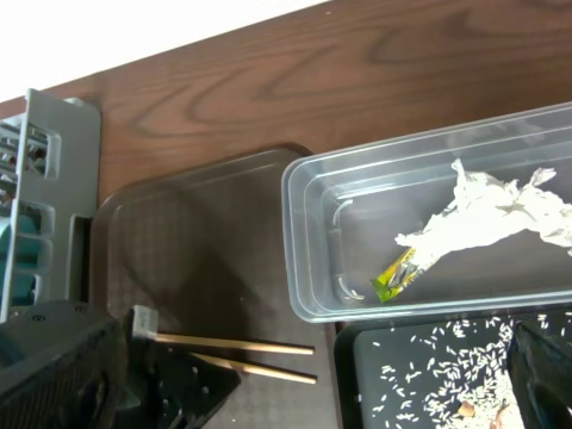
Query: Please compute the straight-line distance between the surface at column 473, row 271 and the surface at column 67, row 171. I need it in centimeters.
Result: ~48.3cm.
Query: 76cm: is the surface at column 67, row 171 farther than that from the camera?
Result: No.
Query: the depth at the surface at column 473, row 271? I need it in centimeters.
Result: ~34.0cm.
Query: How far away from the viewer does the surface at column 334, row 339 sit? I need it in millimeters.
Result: ~378mm.
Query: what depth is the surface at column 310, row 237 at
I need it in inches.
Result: ~13.1in.
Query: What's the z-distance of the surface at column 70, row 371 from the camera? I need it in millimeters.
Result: ~72mm.
